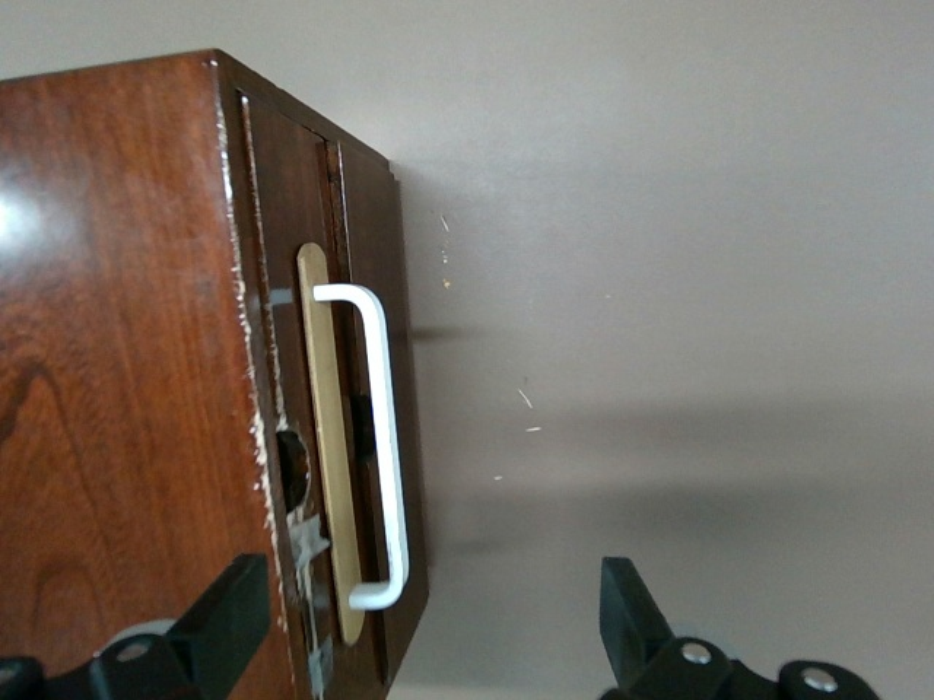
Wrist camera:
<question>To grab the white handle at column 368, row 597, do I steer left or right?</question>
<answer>left</answer>
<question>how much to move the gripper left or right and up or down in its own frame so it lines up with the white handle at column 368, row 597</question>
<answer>left 41 millimeters and down 68 millimeters</answer>
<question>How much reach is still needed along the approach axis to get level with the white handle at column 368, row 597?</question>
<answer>110 millimeters</answer>
